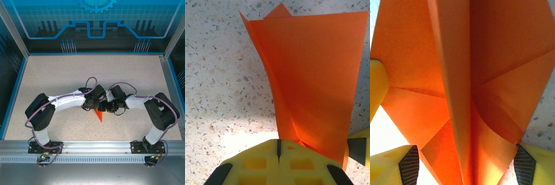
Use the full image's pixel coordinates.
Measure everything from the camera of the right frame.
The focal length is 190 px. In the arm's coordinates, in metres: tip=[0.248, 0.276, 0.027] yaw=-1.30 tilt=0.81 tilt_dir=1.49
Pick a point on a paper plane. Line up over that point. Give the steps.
Paper plane: pixel (502, 52)
Going straight down, the gripper lands at: (472, 151)
Error right in the image ~ 0.008 m
Error up in the image ~ 0.049 m
Image right, in the arm's axes = (cos(yaw), sin(yaw)) = (cos(-1.30), sin(-1.30)) = (0.267, -0.964)
Image up, in the arm's axes = (-sin(yaw), cos(yaw)) = (0.964, 0.267)
Move = error right * image right + error up * image up = 0.008 * (0.267, -0.964) + 0.049 * (0.964, 0.267) = (0.049, 0.005) m
New position = tip + move = (0.248, 0.276) + (0.049, 0.005) = (0.297, 0.281) m
Length of the move = sqrt(0.049**2 + 0.005**2) = 0.049 m
Lined up before moving (within 0.02 m)? 0.049 >= 0.02, so no
